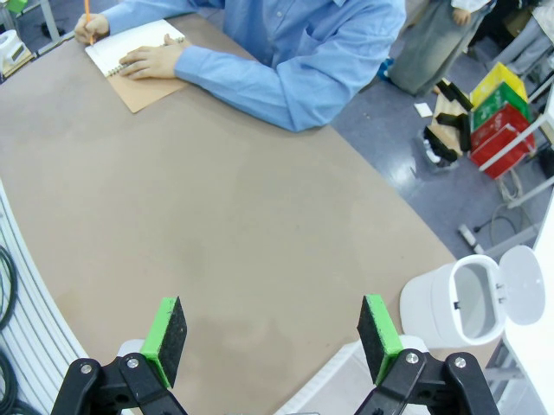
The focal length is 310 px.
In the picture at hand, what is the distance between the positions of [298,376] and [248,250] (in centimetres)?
21.0

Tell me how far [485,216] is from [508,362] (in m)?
0.963

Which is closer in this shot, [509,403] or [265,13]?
[265,13]

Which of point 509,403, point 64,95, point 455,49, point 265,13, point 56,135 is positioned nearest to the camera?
point 56,135

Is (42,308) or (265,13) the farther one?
(265,13)

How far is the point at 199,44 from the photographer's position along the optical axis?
0.640m

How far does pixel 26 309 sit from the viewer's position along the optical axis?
18.90 inches

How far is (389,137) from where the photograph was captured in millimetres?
1824

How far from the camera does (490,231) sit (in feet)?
5.692

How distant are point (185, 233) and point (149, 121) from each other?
0.234 meters

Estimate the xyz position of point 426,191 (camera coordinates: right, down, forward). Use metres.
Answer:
(0.891, -0.140, 1.730)

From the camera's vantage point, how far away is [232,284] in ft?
1.513

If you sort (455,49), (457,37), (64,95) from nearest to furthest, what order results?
(64,95), (457,37), (455,49)

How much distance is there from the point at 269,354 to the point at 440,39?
192.2 centimetres

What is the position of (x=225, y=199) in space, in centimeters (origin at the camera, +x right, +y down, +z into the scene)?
(-8.4, -2.6, 51.0)

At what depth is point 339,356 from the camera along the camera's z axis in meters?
0.405

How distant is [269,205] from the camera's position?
0.522 meters

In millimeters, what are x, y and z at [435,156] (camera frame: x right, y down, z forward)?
(968, -354, 1728)

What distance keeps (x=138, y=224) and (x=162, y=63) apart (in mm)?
332

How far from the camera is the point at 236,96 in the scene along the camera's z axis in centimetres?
55.0

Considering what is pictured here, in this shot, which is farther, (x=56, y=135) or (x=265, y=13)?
(x=265, y=13)

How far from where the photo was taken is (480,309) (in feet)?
1.434

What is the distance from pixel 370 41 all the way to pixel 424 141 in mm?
1486
